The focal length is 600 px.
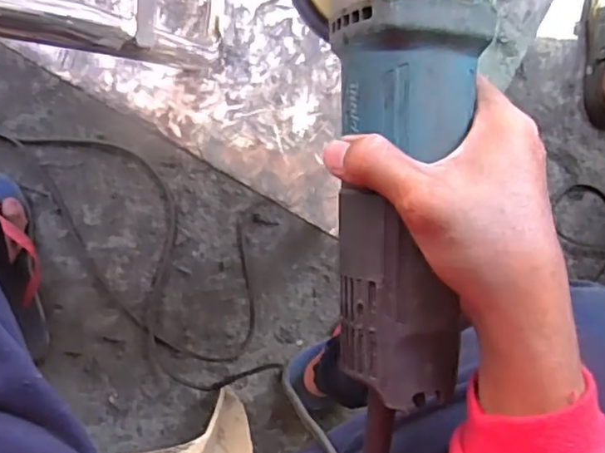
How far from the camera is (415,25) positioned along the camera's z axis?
0.852 feet

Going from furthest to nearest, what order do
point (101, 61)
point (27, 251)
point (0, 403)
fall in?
point (27, 251) → point (101, 61) → point (0, 403)

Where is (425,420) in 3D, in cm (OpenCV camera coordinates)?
(7.4, 11.7, 36.8)

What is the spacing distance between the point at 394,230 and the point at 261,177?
0.224 m

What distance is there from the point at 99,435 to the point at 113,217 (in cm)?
29.9

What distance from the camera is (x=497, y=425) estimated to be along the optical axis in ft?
0.899

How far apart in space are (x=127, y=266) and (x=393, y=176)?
0.670 meters

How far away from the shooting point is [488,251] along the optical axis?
248mm

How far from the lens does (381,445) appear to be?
1.071 feet

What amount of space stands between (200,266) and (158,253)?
0.063 metres

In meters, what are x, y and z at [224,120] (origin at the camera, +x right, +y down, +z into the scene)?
(-0.062, -0.084, 0.480)

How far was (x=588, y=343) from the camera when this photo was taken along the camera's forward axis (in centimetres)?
34.9

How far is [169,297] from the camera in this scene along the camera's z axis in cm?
85.8

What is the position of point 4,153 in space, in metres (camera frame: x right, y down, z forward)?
(-0.424, -0.104, 0.848)

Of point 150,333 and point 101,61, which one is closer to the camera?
point 101,61

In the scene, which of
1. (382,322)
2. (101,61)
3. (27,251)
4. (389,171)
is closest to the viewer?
(389,171)

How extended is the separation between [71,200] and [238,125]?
466 mm

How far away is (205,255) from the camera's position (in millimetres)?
873

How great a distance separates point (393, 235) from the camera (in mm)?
273

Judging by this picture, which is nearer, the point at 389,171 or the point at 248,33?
the point at 389,171

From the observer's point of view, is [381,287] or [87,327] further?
[87,327]

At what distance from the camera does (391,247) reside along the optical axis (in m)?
0.274

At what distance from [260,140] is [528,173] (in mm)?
258
